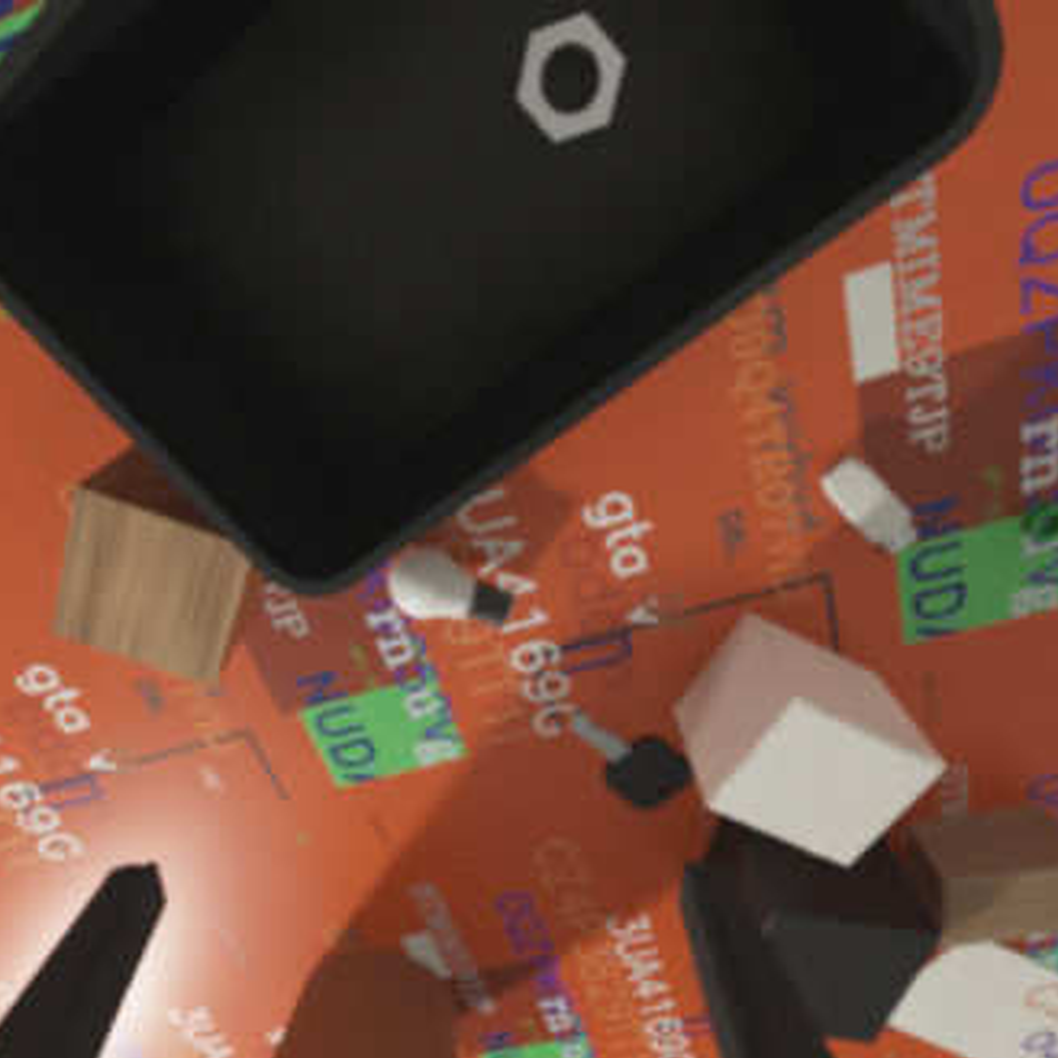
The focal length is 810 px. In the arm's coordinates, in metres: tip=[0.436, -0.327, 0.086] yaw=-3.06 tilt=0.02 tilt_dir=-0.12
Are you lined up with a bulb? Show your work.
Bulb: at (446, 588)
Where the gripper would land: (450, 608)
Offset right in the picture ~ -0.002 m
Offset up in the picture ~ 0.006 m
Picture right, in the arm's axes = (cos(yaw), sin(yaw)) = (cos(-3.06), sin(-3.06)) = (-0.997, -0.082)
Picture up, in the arm's axes = (-sin(yaw), cos(yaw)) = (0.082, -0.997)
Move = offset right * picture right + offset up * picture up = -0.002 * (-0.997, -0.082) + 0.006 * (0.082, -0.997) = (0.002, -0.006) m
Goal = tip + move = (0.436, -0.327) + (0.002, -0.006) = (0.438, -0.333) m
Length of the move = sqrt(0.002**2 + (-0.006)**2) = 0.006 m
Lined up (within 0.02 m)? 0.006 < 0.02, so yes
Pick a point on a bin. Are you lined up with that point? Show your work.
Bin: at (414, 224)
Where the gripper would land: (450, 608)
Offset right in the picture ~ -0.009 m
Offset up in the picture ~ 0.092 m
Picture right, in the arm's axes = (cos(yaw), sin(yaw)) = (cos(-3.06), sin(-3.06)) = (-0.997, -0.082)
Picture up, in the arm's axes = (-sin(yaw), cos(yaw)) = (0.082, -0.997)
Move = offset right * picture right + offset up * picture up = -0.009 * (-0.997, -0.082) + 0.092 * (0.082, -0.997) = (0.017, -0.091) m
Goal = tip + move = (0.436, -0.327) + (0.017, -0.091) = (0.453, -0.418) m
Length of the move = sqrt(0.017**2 + (-0.091)**2) = 0.093 m
Lined up (within 0.02 m)? 0.093 >= 0.02, so no
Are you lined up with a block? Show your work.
Block: at (153, 575)
Where the gripper would land: (450, 608)
Offset right in the picture ~ -0.069 m
Offset up in the picture ~ 0.021 m
Picture right, in the arm's axes = (cos(yaw), sin(yaw)) = (cos(-3.06), sin(-3.06)) = (-0.997, -0.082)
Picture up, in the arm's axes = (-sin(yaw), cos(yaw)) = (0.082, -0.997)
Move = offset right * picture right + offset up * picture up = -0.069 * (-0.997, -0.082) + 0.021 * (0.082, -0.997) = (0.071, -0.015) m
Goal = tip + move = (0.436, -0.327) + (0.071, -0.015) = (0.507, -0.342) m
Length of the move = sqrt(0.071**2 + (-0.015)**2) = 0.073 m
Lined up (within 0.02 m)? 0.073 >= 0.02, so no
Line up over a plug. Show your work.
Plug: at (869, 504)
Where the gripper would land: (450, 608)
Offset right in the picture ~ 0.109 m
Offset up in the picture ~ 0.026 m
Picture right, in the arm's axes = (cos(yaw), sin(yaw)) = (cos(-3.06), sin(-3.06)) = (-0.997, -0.082)
Picture up, in the arm's axes = (-sin(yaw), cos(yaw)) = (0.082, -0.997)
Move = offset right * picture right + offset up * picture up = 0.109 * (-0.997, -0.082) + 0.026 * (0.082, -0.997) = (-0.107, -0.035) m
Goal = tip + move = (0.436, -0.327) + (-0.107, -0.035) = (0.329, -0.362) m
Length of the move = sqrt((-0.107)**2 + (-0.035)**2) = 0.113 m
Already lined up (within 0.02 m)? 0.113 >= 0.02, so no
